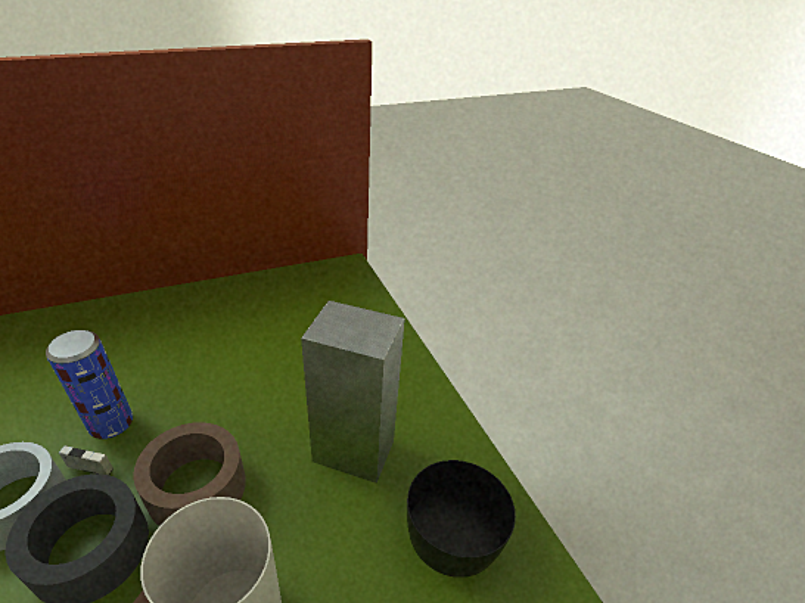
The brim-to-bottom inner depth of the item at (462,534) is 47 millimeters.
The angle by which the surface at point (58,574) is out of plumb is 89°.
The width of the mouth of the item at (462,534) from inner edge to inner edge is 102 millimeters.
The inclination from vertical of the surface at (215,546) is 1°.
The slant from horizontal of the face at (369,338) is 0°.
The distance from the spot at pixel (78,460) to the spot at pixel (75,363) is 117 millimeters.
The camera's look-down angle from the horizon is 36°.
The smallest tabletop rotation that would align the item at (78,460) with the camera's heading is 83°.
